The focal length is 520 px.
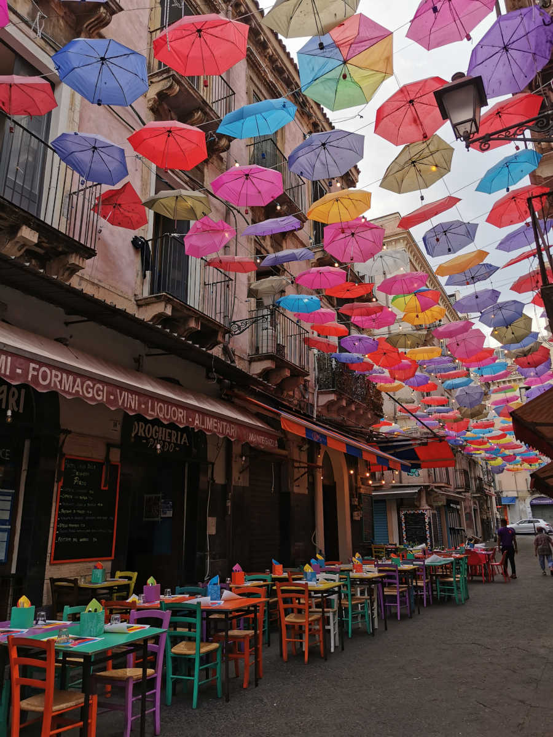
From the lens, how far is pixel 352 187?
22.8 metres

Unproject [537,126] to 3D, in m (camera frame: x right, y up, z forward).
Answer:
(2.83, 2.63, 5.59)

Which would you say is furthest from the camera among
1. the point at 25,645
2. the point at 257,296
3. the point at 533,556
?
the point at 533,556

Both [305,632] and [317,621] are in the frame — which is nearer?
[305,632]

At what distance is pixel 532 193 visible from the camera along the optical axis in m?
8.13

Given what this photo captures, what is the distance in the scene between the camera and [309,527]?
46.6 ft

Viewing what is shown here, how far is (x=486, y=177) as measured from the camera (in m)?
8.20

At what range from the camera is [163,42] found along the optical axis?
569 centimetres

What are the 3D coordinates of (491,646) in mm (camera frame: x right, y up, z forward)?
(3222, -4172, 7742)

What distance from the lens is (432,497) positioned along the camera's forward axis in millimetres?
29188

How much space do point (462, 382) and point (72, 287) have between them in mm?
13668

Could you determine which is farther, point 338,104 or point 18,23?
point 18,23

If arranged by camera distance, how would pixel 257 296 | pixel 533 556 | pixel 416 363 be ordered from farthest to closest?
pixel 533 556 > pixel 416 363 > pixel 257 296

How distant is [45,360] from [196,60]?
369 centimetres

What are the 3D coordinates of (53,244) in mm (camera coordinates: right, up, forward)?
(-2929, 1623, 6766)

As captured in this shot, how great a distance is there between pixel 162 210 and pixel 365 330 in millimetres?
17600

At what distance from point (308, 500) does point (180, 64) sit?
11349mm

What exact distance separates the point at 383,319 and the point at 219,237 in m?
4.85

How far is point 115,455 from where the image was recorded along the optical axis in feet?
26.6

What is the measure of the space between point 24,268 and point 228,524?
674 centimetres

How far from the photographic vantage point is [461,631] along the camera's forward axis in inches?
351

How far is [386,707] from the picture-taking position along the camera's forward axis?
5.11 meters

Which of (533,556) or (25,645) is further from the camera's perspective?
(533,556)
